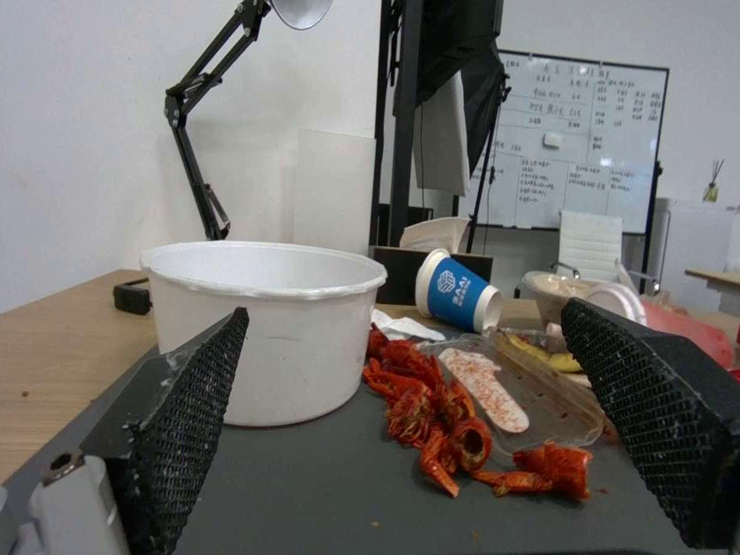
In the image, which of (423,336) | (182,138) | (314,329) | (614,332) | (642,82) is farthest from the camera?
(642,82)

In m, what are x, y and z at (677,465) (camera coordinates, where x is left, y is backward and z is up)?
(-0.069, -0.085, -0.031)

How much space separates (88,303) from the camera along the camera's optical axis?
535mm

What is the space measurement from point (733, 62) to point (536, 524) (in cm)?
359.9

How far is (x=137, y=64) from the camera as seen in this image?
68.4cm

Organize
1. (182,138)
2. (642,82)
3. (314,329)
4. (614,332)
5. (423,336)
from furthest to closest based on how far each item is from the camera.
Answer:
(642,82) → (182,138) → (423,336) → (314,329) → (614,332)

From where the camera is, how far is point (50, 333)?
431 mm

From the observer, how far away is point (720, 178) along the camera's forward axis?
272.7 cm

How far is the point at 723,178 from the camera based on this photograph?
2729 millimetres

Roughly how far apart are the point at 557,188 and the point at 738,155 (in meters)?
1.36

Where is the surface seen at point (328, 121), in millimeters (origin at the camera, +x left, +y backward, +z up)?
(77, -731, 219)

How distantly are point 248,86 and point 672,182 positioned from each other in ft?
10.21

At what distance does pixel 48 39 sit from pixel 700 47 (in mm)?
3508

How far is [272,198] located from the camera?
759 millimetres

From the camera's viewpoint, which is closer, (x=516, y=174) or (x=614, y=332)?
(x=614, y=332)

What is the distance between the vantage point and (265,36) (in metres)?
0.71

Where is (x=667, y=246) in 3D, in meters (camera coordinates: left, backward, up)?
(-2.085, -2.693, 0.163)

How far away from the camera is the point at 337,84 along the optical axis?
71.5cm

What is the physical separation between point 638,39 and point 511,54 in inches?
35.87

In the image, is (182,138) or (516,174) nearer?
(182,138)

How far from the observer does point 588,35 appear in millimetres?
2561

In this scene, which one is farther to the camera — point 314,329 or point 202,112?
point 202,112

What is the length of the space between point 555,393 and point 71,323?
0.54 metres
